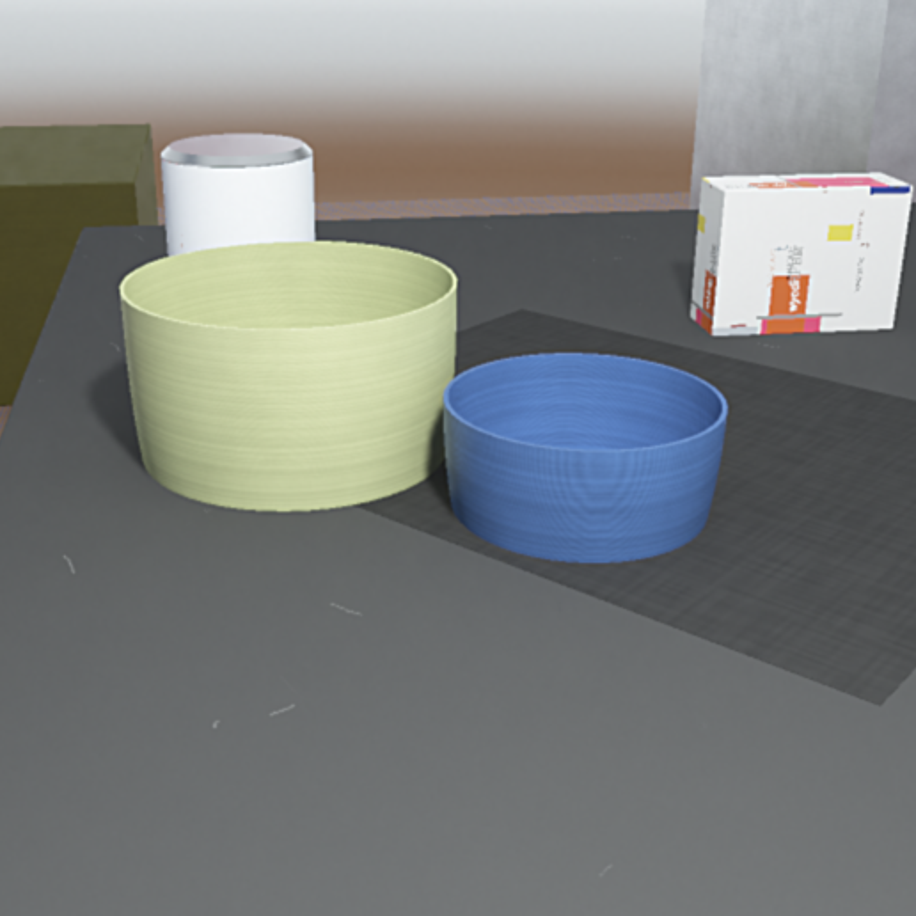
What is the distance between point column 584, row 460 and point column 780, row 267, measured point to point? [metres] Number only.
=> 0.310
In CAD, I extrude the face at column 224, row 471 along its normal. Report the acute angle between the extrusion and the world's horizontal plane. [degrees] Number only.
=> 5
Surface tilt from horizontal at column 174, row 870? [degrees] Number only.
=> 0
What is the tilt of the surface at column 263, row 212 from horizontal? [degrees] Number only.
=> 90
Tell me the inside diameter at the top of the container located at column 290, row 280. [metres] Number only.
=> 0.136
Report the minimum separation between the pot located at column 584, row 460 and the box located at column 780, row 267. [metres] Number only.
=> 0.186
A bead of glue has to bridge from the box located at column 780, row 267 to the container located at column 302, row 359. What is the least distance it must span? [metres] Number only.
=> 0.199
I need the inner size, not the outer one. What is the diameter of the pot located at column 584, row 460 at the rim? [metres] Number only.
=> 0.104
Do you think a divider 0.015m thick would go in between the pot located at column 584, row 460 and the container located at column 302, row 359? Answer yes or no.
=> no
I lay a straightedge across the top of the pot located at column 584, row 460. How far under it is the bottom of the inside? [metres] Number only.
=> 0.040
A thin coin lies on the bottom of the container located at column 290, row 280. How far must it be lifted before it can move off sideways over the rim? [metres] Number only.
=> 0.071
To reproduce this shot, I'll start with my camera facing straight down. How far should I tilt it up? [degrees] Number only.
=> 67
